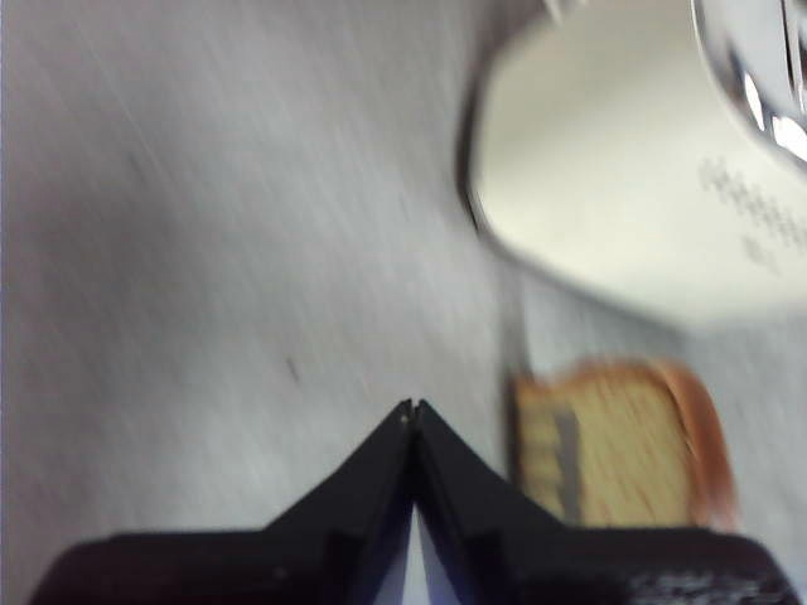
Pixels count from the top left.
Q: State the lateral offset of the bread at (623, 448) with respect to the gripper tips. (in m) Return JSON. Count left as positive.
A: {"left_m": -0.095}
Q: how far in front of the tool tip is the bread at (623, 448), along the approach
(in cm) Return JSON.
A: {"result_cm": 11.7}
